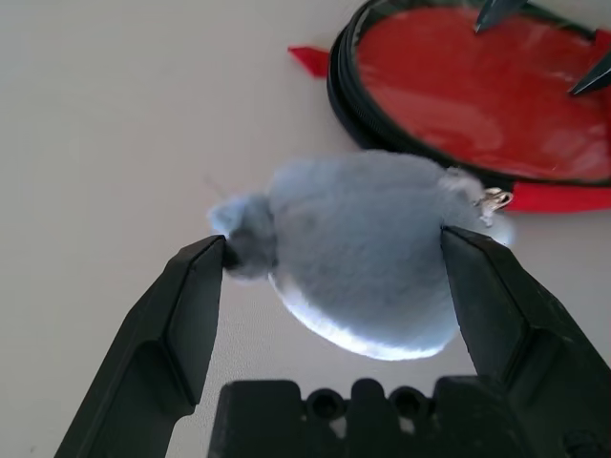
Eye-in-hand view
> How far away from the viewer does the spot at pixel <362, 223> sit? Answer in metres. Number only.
0.122
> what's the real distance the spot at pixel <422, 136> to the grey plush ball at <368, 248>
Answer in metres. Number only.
0.122
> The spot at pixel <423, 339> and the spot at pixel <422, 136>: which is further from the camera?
spot at pixel <422, 136>
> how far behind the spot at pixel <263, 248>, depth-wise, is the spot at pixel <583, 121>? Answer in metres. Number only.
0.103
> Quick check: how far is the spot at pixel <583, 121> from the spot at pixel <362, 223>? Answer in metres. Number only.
0.193
